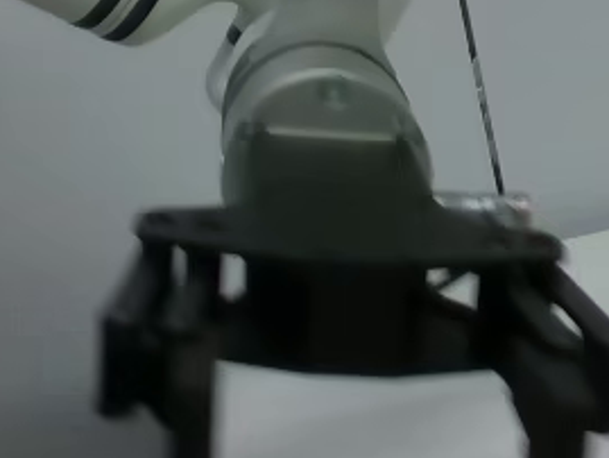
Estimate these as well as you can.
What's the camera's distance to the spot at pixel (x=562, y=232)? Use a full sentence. The spot at pixel (x=562, y=232) lies at roughly 84.1 cm from the camera.
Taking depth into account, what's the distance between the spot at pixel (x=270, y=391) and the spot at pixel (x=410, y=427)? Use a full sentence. distance from the spot at pixel (x=270, y=391) to the spot at pixel (x=410, y=427) is roughly 10.4 cm
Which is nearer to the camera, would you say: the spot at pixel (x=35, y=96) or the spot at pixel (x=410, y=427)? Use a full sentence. Between the spot at pixel (x=35, y=96) and the spot at pixel (x=410, y=427), the one more in the foreground is the spot at pixel (x=410, y=427).
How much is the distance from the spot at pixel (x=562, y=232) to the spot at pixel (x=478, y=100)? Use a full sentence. The 3D distance between the spot at pixel (x=562, y=232) and the spot at pixel (x=478, y=100) comes to 9.8 cm.
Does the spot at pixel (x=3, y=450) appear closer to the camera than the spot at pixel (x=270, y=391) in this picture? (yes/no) No.
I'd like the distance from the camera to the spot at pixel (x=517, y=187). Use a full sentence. Measured from the camera, the spot at pixel (x=517, y=187) is 83.5 cm away.
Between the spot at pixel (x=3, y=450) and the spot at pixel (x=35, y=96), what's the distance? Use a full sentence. Between the spot at pixel (x=3, y=450) and the spot at pixel (x=35, y=96), the distance is 22.4 cm.
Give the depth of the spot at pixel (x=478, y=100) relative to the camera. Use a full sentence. The spot at pixel (x=478, y=100) is at a depth of 82.2 cm.
